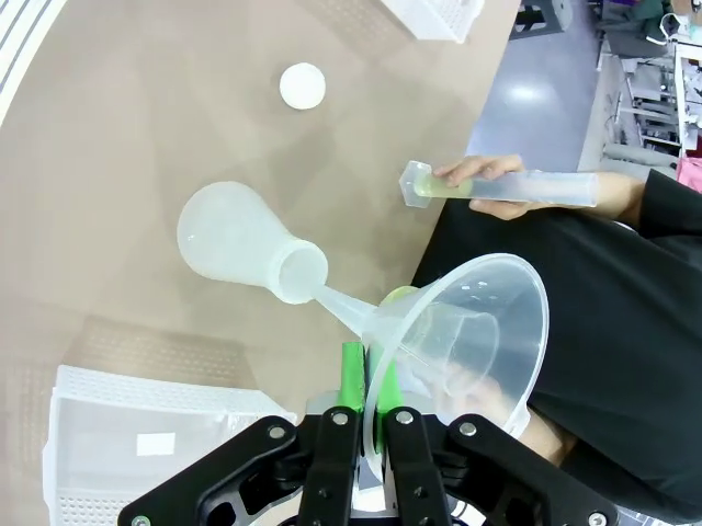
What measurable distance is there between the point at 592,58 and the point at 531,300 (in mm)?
4070

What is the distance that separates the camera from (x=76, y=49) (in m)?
0.259

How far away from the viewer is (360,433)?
10.7 cm

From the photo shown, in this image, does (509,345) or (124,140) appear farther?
(124,140)

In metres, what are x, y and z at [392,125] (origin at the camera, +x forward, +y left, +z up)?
(0.516, -0.054, 0.194)

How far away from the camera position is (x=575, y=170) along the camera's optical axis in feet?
10.171

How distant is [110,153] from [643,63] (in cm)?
527.2

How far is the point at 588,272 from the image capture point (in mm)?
490

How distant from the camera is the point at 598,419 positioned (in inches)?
18.28

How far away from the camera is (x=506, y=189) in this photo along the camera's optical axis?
0.442m

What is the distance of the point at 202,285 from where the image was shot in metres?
0.412

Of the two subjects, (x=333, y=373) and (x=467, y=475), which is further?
(x=333, y=373)

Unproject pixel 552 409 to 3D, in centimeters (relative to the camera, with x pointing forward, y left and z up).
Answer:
(51.8, -29.9, -21.1)

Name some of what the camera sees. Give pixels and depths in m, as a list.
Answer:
- funnel [467,322]: 0.171 m

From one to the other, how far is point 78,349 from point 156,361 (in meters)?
0.091

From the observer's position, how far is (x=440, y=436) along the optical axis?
0.331ft

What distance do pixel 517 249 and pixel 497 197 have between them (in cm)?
13.9

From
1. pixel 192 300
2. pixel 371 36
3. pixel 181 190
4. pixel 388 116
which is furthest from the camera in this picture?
pixel 388 116
